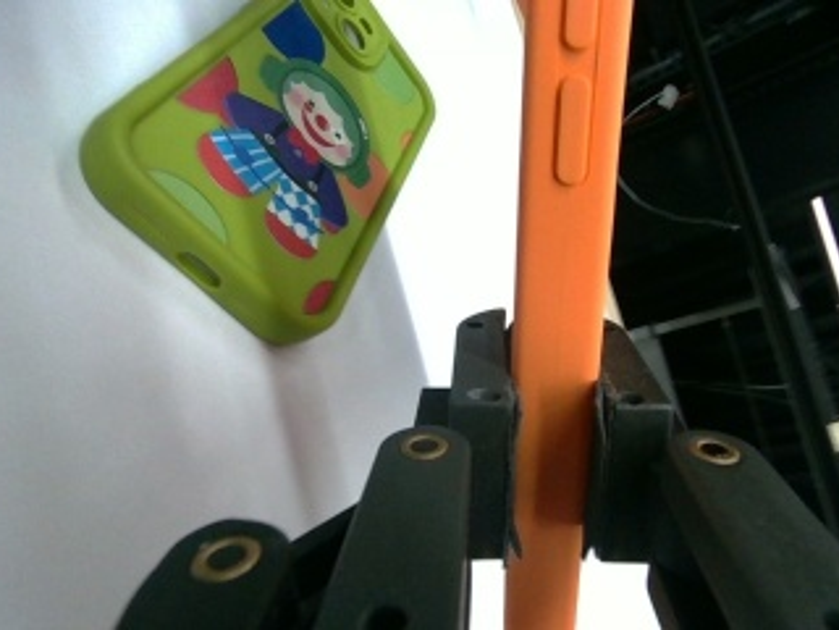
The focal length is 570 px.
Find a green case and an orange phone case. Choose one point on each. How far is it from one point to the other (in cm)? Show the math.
Green case: pixel (250, 153), depth: about 15.7 cm
Orange phone case: pixel (578, 30), depth: about 6.8 cm
Difference across the image: about 7.6 cm
Depth difference = 15.7 - 6.8 = 8.9 cm
Total distance = sqrt(difference across the image^2 + depth difference^2) = sqrt(7.6^2 + 8.9^2) = 11.7 cm
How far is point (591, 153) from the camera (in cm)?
7.3
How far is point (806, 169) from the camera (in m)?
1.42
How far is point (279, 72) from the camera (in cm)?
17.6
